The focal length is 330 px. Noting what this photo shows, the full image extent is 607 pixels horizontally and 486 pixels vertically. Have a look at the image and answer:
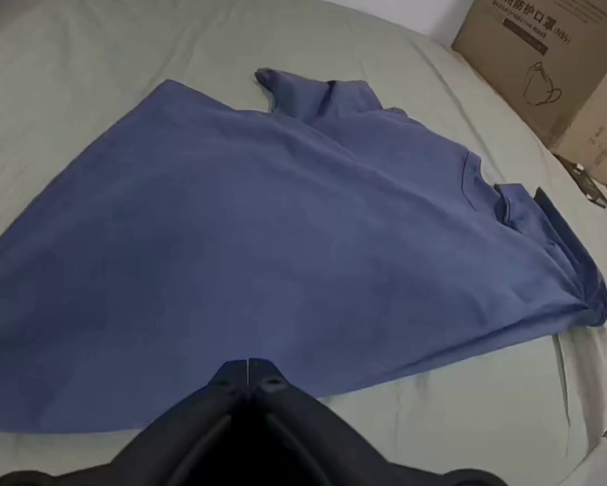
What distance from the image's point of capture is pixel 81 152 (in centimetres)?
22.7

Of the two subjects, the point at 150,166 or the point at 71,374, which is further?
the point at 150,166

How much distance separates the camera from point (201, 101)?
0.304m

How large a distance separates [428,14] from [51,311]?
1.283 m

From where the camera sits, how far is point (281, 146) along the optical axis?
0.952 ft

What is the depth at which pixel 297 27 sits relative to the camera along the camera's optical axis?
56.0 cm

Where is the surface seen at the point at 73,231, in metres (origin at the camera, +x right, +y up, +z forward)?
(-0.155, 0.007, 0.185)

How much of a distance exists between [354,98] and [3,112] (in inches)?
15.77

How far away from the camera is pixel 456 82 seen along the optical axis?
68.6cm

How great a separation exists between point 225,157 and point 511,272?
309mm

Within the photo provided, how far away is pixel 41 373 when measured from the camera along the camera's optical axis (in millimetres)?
132

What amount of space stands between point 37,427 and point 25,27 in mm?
604

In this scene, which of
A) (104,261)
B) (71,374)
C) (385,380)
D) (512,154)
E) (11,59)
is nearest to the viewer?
(71,374)

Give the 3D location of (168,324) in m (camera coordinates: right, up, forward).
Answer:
(-0.078, -0.050, 0.179)

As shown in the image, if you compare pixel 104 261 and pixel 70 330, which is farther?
pixel 104 261

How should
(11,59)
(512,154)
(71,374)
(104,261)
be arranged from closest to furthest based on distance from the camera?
(71,374) < (104,261) < (11,59) < (512,154)

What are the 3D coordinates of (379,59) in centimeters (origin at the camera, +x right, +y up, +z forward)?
(16.3, 35.7, 58.0)

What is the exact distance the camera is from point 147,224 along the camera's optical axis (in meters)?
0.208

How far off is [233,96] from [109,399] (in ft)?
1.065

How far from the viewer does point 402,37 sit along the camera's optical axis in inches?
31.45

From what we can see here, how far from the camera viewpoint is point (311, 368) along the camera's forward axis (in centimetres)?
19.6

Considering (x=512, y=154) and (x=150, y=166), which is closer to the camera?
(x=150, y=166)

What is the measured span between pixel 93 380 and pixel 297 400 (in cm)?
13.2
